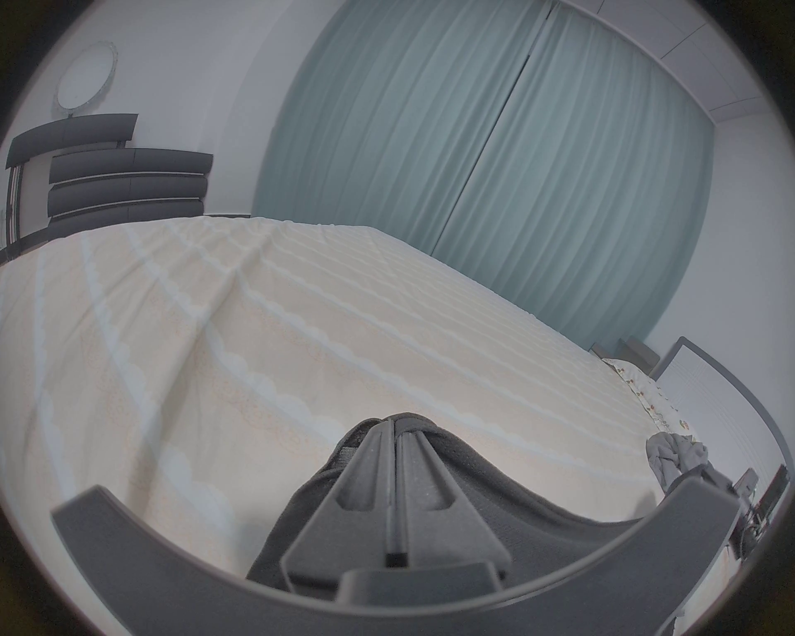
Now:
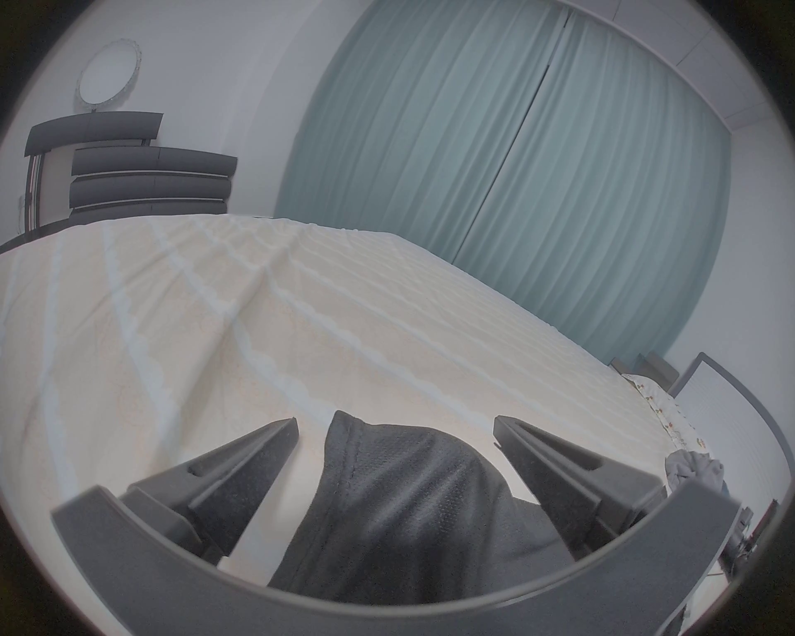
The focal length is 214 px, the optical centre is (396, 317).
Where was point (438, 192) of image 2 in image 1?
[416, 184]
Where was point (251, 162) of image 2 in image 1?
[227, 158]
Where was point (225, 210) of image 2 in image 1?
[201, 209]
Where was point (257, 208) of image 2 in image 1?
[235, 204]
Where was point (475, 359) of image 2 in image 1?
[445, 350]
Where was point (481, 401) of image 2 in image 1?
[448, 390]
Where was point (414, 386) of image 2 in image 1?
[379, 379]
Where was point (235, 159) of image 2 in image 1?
[210, 156]
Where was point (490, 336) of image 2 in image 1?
[463, 326]
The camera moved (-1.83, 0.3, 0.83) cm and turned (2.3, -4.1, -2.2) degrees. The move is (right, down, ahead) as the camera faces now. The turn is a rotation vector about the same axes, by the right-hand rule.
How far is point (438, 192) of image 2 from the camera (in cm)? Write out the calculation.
Match in image 1: (416, 184)
Lens distortion: too large to triangulate
Estimated depth ≈ 116.2 cm
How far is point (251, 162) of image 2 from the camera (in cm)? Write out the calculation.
Match in image 1: (227, 158)
Lens distortion: too large to triangulate
Estimated depth ≈ 123.5 cm
